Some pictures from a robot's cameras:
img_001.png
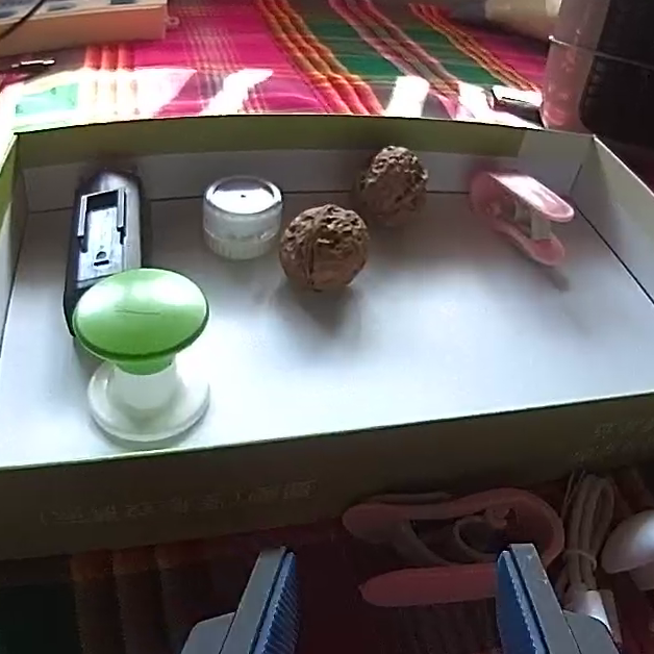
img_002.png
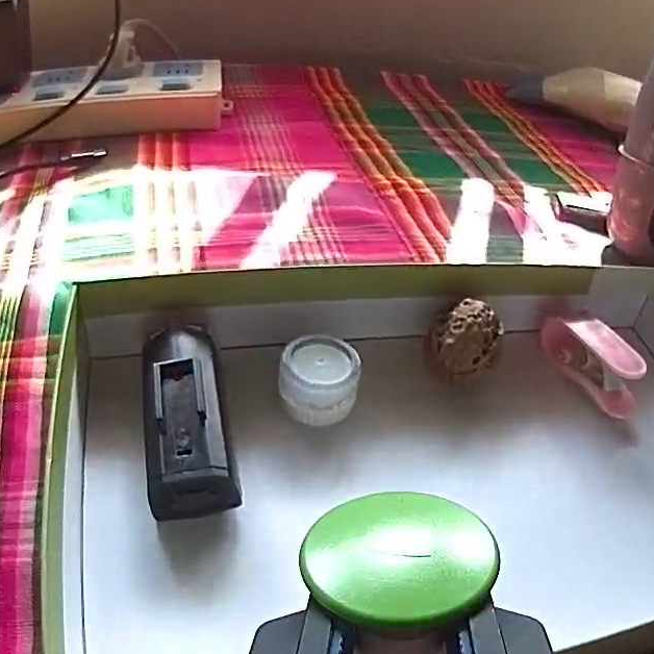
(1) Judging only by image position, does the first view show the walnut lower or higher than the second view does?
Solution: higher
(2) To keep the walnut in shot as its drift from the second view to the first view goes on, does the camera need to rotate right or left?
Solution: left
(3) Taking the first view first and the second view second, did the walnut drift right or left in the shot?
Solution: right
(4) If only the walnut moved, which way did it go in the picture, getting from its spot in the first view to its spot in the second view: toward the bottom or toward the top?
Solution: toward the bottom
